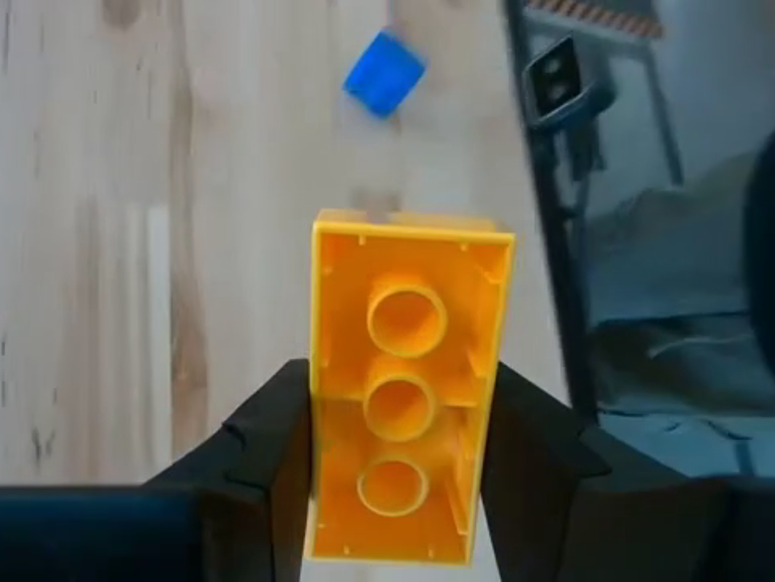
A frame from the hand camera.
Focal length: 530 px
Please work out how wide the blue block located at (389, 70) is. (in cm) 3.2 centimetres
The orange-yellow block located at (410, 269) is how far from the camera? (in cm) 9.1 centimetres
